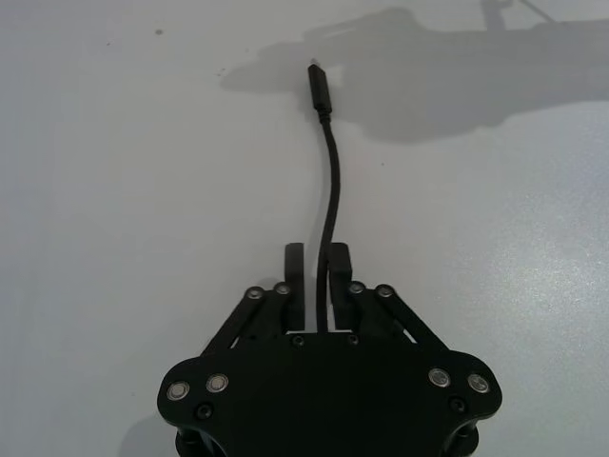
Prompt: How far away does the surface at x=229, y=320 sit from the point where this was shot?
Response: Approx. 13.7 centimetres.

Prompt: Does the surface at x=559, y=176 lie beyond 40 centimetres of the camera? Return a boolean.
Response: False

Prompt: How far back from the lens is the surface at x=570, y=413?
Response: Approx. 14.5 centimetres.

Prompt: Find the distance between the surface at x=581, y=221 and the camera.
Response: Approx. 18.2 centimetres.

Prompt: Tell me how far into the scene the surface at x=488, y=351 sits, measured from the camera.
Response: Approx. 15.5 centimetres.

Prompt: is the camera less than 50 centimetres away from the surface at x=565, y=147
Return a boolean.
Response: True

